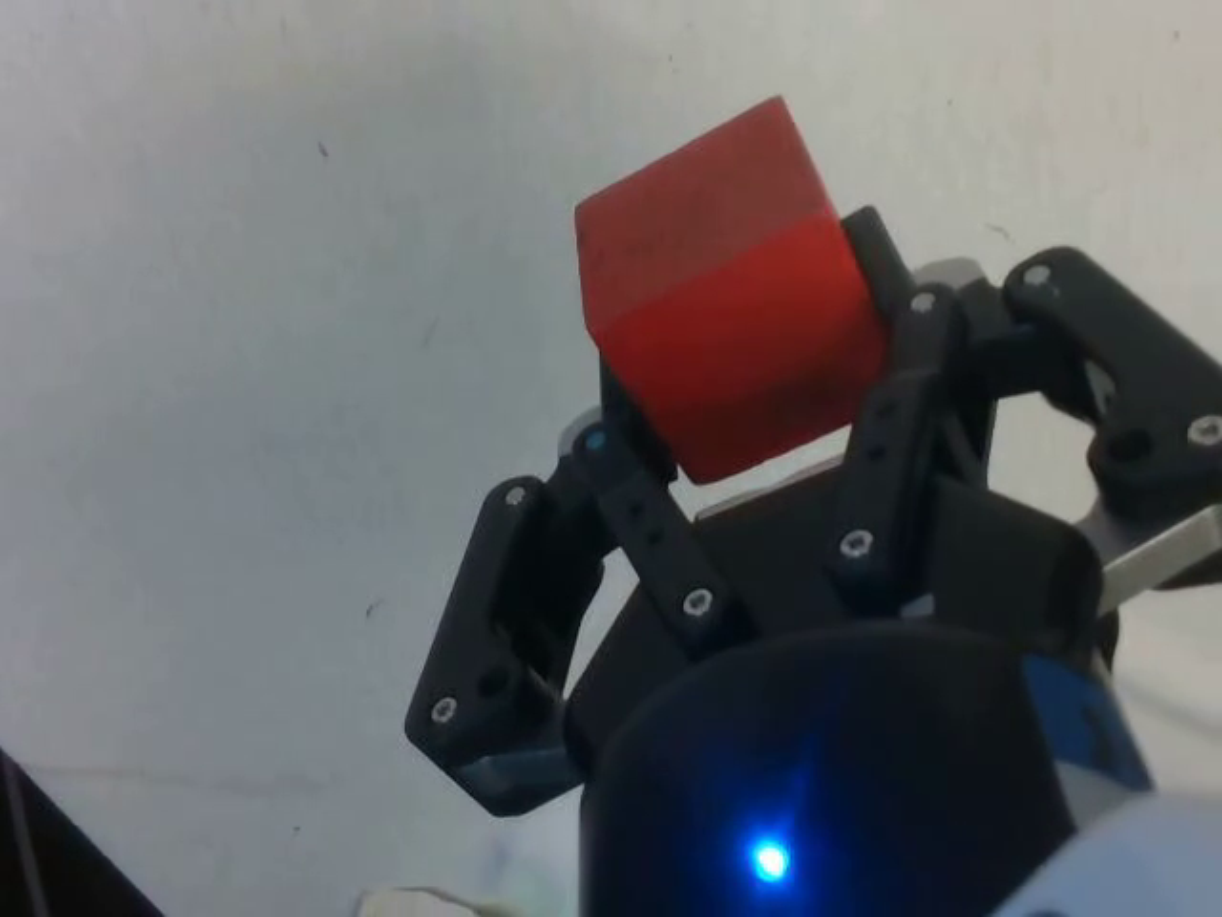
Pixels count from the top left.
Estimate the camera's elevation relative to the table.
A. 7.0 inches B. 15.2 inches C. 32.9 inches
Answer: B.
